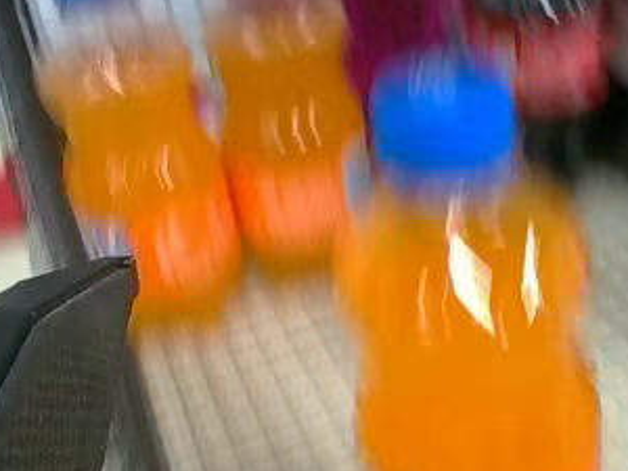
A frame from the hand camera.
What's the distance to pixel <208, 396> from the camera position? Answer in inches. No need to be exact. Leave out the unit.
13

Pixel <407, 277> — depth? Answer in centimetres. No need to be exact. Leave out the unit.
18

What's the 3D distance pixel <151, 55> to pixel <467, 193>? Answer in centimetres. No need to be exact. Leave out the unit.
18

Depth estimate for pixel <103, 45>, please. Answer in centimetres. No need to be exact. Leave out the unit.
30

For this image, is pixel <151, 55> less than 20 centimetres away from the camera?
no

